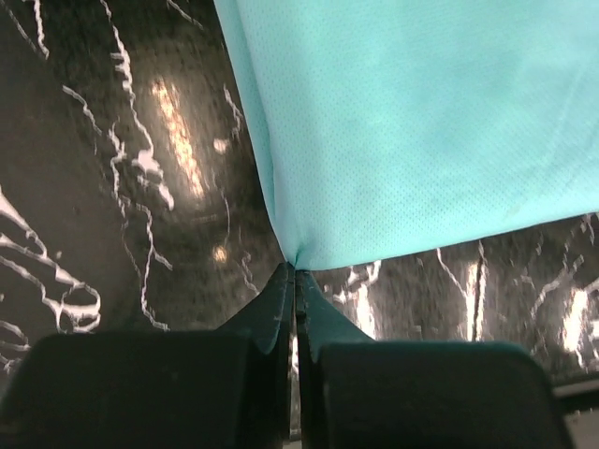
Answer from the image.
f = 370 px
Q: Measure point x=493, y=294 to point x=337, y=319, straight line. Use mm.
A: 149mm
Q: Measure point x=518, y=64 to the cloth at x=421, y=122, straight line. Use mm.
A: 40mm
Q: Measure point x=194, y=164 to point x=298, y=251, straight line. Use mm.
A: 57mm
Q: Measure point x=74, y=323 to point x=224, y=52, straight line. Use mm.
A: 152mm
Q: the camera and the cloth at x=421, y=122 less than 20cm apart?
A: Yes
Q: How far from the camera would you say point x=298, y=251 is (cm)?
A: 14.2cm
